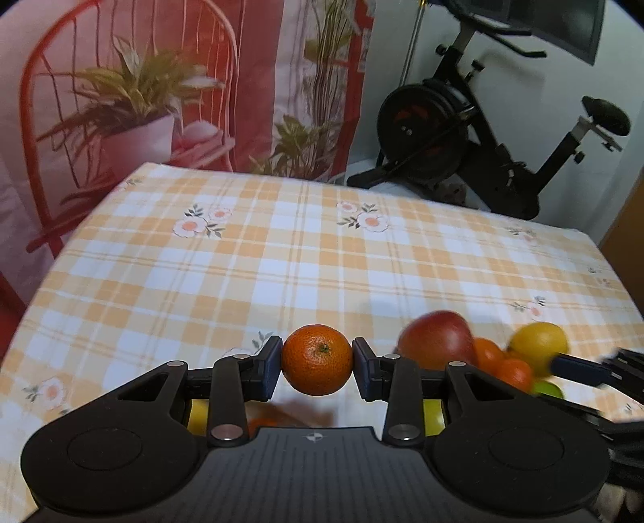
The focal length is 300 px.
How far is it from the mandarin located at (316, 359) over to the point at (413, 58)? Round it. 168 cm
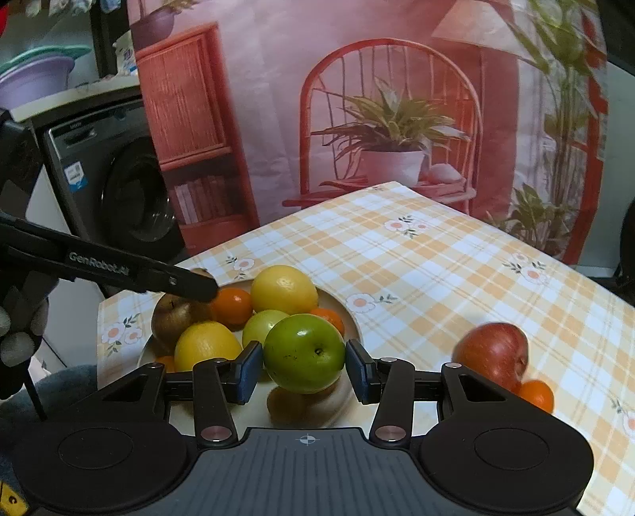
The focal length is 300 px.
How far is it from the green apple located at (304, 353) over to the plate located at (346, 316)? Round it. 12 cm
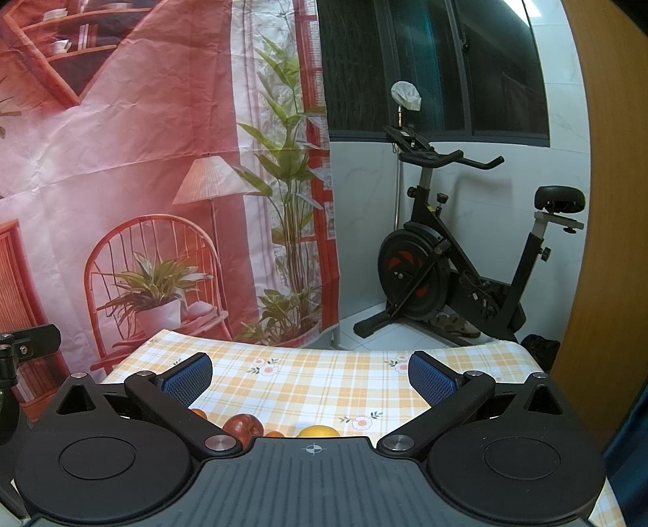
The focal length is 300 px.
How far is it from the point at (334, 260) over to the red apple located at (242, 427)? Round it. 89 cm
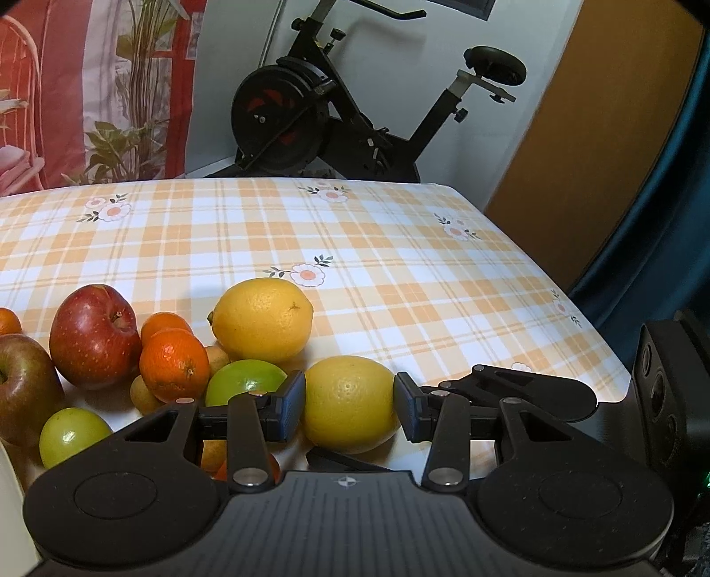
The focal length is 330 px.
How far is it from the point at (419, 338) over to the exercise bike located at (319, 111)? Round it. 109 cm
